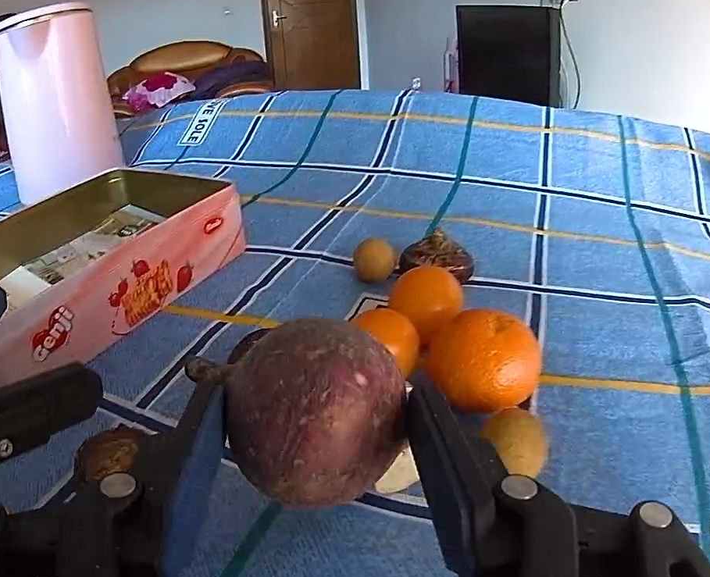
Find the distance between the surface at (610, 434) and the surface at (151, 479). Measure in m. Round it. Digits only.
0.17
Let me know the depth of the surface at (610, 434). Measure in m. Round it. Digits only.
0.17
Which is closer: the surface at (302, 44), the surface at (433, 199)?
surface at (433, 199)
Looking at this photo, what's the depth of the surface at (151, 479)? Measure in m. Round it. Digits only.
0.07
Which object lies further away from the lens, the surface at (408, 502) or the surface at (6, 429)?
surface at (408, 502)
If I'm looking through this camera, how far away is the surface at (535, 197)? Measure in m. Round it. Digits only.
0.38
